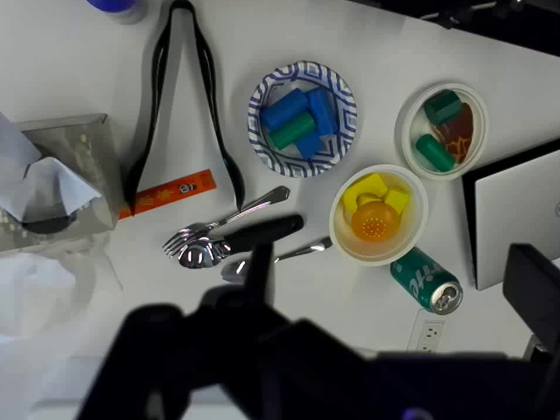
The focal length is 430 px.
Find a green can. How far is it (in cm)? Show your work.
Position in the image: (428, 283)
Edge pixels: (403, 256), (455, 310)
Size in pixels = √((455 − 403)² + (310 − 256)²) = 75 px
Actual size ≈ 11.2 cm
Depth = focal length × actual size / size in pixels = 430 × 11.2 / 75 = 64.2 cm
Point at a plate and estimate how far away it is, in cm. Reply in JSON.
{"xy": [407, 138], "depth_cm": 64.3}
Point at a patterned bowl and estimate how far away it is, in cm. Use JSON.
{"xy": [349, 109], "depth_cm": 58.3}
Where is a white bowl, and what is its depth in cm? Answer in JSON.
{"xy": [421, 209], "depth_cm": 64.0}
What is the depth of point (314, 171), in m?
0.594
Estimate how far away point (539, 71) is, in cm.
68.1
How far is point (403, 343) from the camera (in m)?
0.784
